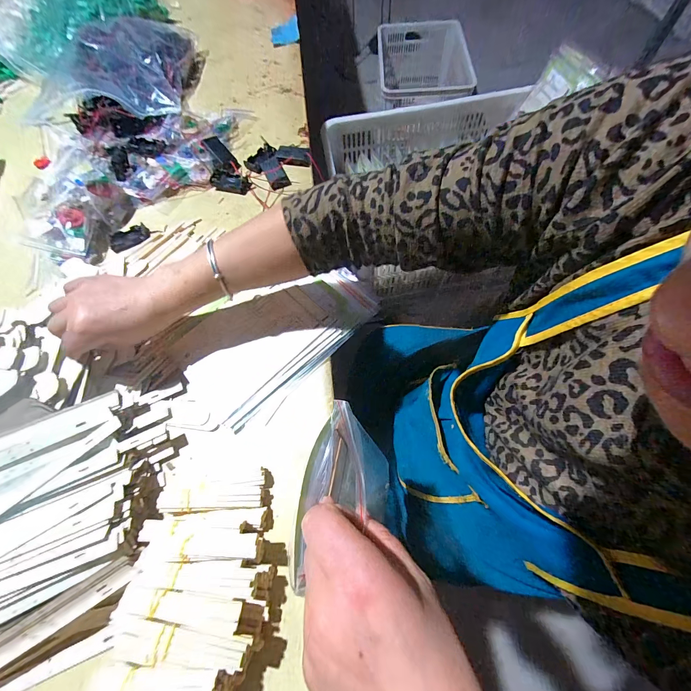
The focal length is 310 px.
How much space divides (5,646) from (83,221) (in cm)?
51.9

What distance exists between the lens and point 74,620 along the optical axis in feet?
0.968

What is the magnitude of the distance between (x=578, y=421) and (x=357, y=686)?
0.193 metres

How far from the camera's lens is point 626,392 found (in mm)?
180

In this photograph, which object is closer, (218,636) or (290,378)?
(218,636)

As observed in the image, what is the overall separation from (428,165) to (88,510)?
448 mm

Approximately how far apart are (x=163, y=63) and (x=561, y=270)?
855 mm

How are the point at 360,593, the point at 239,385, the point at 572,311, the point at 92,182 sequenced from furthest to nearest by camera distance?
the point at 92,182 > the point at 239,385 > the point at 572,311 > the point at 360,593

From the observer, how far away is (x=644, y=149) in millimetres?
173

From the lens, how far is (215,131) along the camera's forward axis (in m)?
0.580

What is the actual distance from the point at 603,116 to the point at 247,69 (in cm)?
82.2

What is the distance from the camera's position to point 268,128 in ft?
2.037

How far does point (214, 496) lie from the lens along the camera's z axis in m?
0.328

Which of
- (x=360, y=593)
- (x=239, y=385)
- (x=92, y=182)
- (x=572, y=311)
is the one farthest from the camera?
(x=92, y=182)

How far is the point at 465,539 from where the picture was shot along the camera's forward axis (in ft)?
1.343

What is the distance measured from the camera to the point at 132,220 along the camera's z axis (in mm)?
525

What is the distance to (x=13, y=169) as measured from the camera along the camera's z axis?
2.026 feet

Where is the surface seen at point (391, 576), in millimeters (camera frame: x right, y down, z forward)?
(24, 120, 162)

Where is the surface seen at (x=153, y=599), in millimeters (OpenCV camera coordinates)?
(-164, 217, 266)

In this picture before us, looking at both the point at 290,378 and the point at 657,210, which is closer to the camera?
the point at 657,210

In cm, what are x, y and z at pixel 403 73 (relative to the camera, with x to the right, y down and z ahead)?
(36.2, -169.5, 193.9)

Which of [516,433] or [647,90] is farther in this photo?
[516,433]

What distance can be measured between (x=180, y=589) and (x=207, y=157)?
0.624 m
